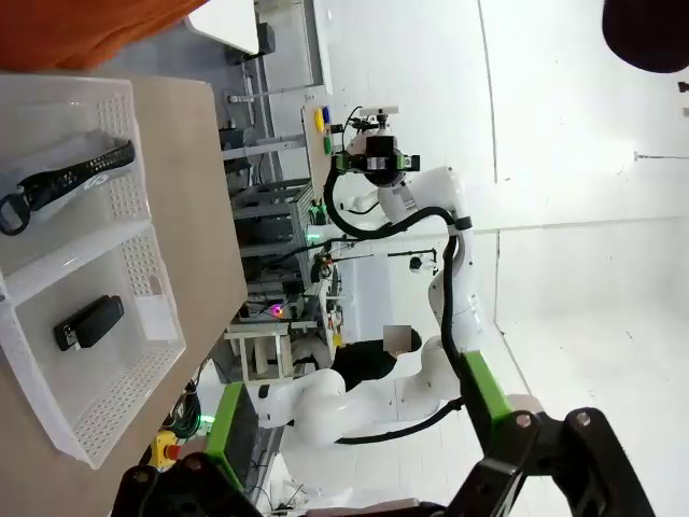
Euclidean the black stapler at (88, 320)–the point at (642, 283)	5.20 m.
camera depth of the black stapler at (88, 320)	0.45 m.
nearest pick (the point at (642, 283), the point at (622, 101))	The point at (622, 101).
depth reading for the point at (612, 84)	3.02 m.
